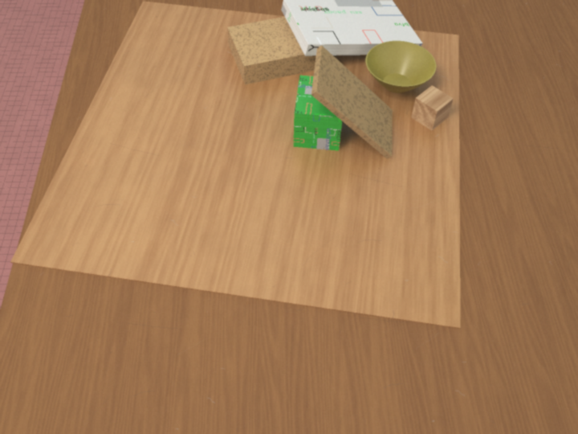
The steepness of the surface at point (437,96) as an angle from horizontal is 0°.
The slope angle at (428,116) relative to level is 90°.
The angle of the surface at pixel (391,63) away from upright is 41°.
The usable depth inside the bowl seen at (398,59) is 30 mm.
